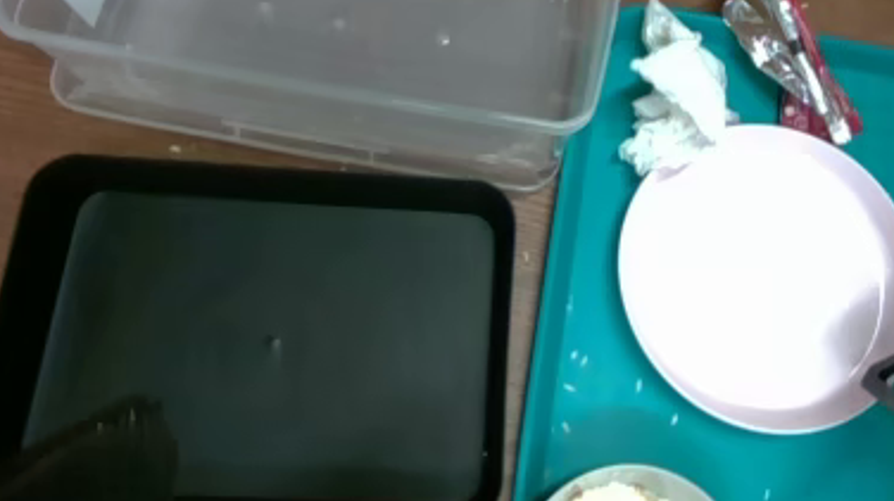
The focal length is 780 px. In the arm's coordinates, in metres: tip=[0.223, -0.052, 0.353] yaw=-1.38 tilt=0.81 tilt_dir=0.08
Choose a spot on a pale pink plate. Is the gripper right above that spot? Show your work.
Pale pink plate: at (769, 262)
Spot straight below the gripper: (465, 443)
Error right in the image ≈ 0.183 m
Error up in the image ≈ 0.108 m
Image right, in the arm's axes = (cos(yaw), sin(yaw)) = (cos(-1.38), sin(-1.38)) = (0.190, -0.982)
Image up, in the arm's axes = (-sin(yaw), cos(yaw)) = (0.982, 0.190)
Move = error right × image right + error up × image up = 0.183 × (0.190, -0.982) + 0.108 × (0.982, 0.190) = (0.141, -0.159) m
Goal = tip + move = (0.223, -0.052) + (0.141, -0.159) = (0.364, -0.211) m
Distance to move = √(0.141² + (-0.159)²) = 0.213 m
Lined up (within 0.02 m)? 0.213 ≥ 0.02, so no
